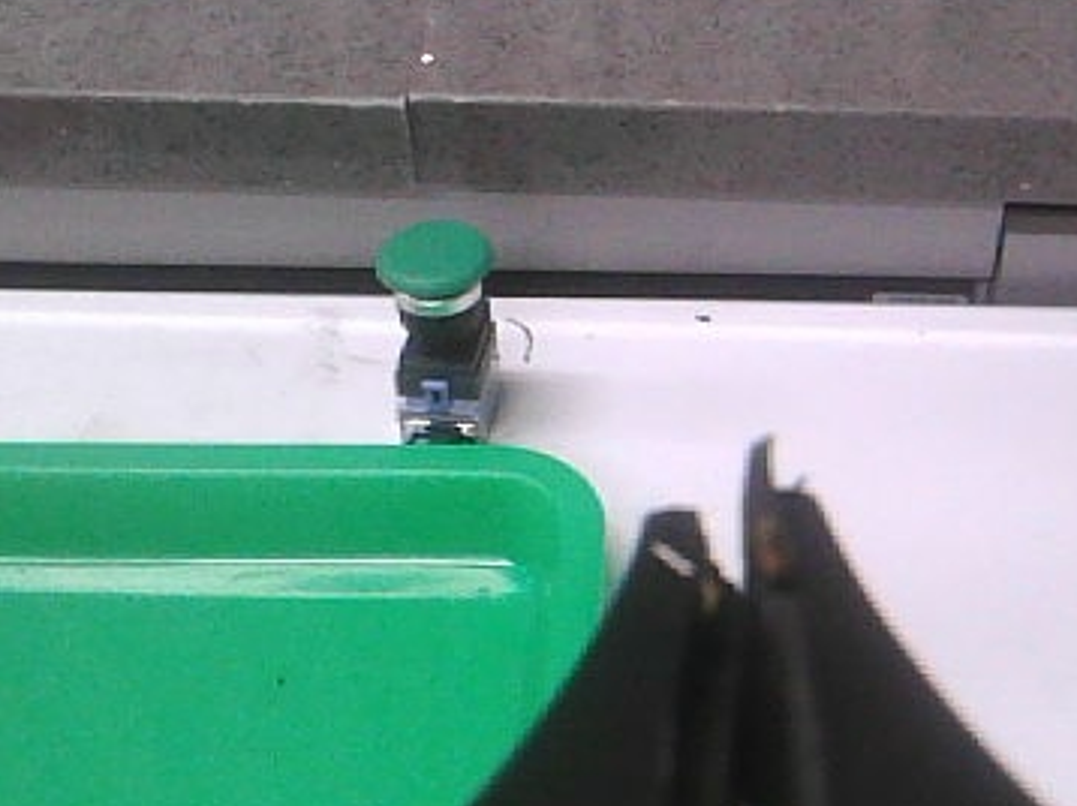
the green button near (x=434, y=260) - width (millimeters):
37
